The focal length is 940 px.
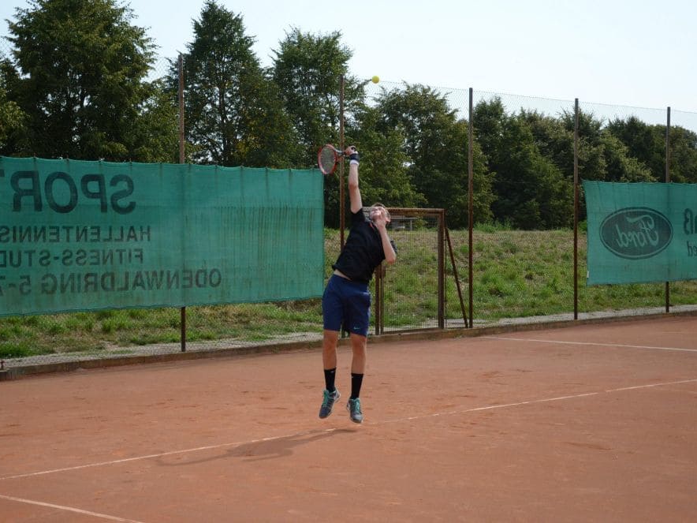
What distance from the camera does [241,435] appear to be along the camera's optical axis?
7178mm

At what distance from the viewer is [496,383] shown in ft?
32.8

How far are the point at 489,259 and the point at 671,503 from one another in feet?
69.8

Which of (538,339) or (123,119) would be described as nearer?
(538,339)

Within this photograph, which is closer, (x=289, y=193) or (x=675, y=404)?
(x=675, y=404)

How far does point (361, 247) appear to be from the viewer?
308 inches

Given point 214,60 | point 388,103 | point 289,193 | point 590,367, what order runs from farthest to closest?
point 214,60 → point 388,103 → point 289,193 → point 590,367

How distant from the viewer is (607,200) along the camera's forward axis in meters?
17.6

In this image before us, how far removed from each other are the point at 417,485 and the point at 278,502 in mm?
897

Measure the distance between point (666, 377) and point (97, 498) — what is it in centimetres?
718

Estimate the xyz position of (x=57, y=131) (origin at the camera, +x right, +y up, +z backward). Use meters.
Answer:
(-9.62, 4.30, -30.87)

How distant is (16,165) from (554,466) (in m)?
7.66

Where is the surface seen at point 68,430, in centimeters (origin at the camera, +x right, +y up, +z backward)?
(-225, -136, -751)

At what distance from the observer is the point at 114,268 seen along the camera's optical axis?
11.8 meters

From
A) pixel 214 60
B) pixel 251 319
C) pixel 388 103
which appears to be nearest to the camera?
pixel 251 319

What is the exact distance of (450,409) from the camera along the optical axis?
27.4 ft

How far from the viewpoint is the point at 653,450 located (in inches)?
264

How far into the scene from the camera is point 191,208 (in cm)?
1266

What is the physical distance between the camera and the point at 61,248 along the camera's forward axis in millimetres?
11335

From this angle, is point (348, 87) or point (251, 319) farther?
point (348, 87)

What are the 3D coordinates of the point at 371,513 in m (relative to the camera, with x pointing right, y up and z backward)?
(0.12, -1.35, -5.03)

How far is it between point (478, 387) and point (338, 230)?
6.88 meters

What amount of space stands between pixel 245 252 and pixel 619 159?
140 ft
